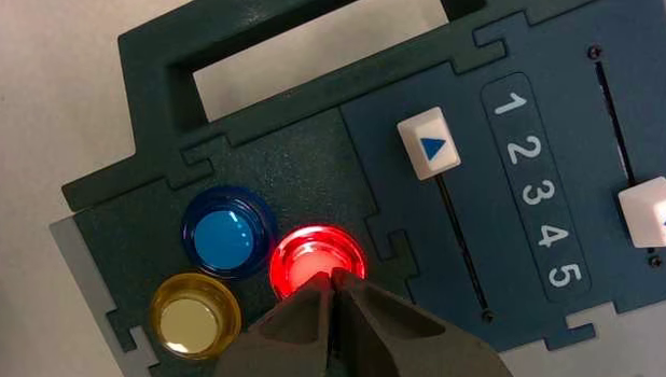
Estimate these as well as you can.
closer one? the surface at <42, 26> / the surface at <356, 330>
Answer: the surface at <356, 330>
closer one? the surface at <98, 51> / the surface at <185, 232>
Answer: the surface at <185, 232>
Where along the depth axis is the surface at <332, 262>, counting from the camera, in centimeters?
Answer: 14.8 cm
Depth to the surface at <547, 165>, please. (in centimeters)
Answer: 15.0 cm
Along the viewing direction, how far away is the surface at <459, 268>, in centimeters?
Answer: 15.6 cm
Give the 3D distance separating the surface at <185, 232> and the surface at <332, 262>. (in centimeters)
Answer: 5.0 cm
